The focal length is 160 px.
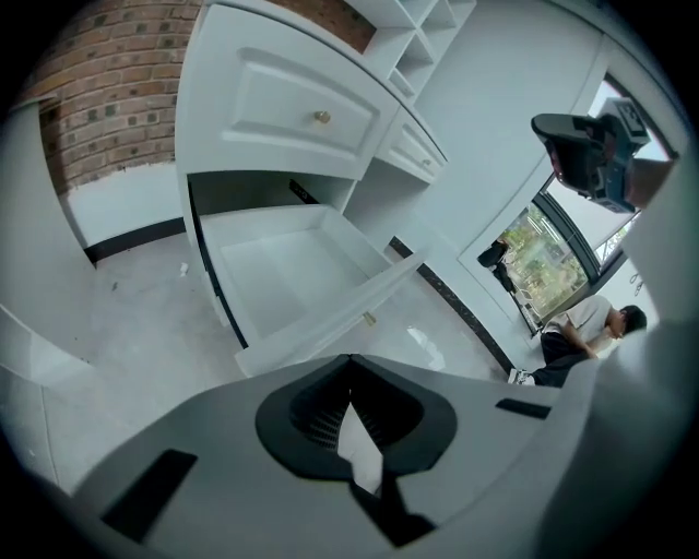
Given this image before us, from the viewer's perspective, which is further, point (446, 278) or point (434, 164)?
point (446, 278)

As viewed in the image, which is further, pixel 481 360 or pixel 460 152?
pixel 481 360

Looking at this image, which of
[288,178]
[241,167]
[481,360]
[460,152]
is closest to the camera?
[241,167]

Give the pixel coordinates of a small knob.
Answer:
(369,320)

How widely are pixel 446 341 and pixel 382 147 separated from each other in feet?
3.521

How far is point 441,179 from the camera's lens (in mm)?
964

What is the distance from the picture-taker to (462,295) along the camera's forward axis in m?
1.132

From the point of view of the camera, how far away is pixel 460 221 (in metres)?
0.989

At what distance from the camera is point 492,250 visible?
93.0 cm

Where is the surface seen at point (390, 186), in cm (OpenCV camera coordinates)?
(25.2, -56.6, 92.1)

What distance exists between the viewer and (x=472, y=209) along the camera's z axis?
90.9 centimetres

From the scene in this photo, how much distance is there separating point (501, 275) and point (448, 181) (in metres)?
0.793

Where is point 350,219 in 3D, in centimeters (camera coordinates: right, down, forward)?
(0.5, -44.5, 122.1)

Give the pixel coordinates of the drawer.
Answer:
(289, 273)

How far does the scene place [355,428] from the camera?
47.8 cm

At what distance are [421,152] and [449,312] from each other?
1.103 meters

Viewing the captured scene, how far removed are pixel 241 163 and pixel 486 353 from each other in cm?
170.1

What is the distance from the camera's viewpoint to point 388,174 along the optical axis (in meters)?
0.889

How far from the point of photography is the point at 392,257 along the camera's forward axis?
131.2 cm
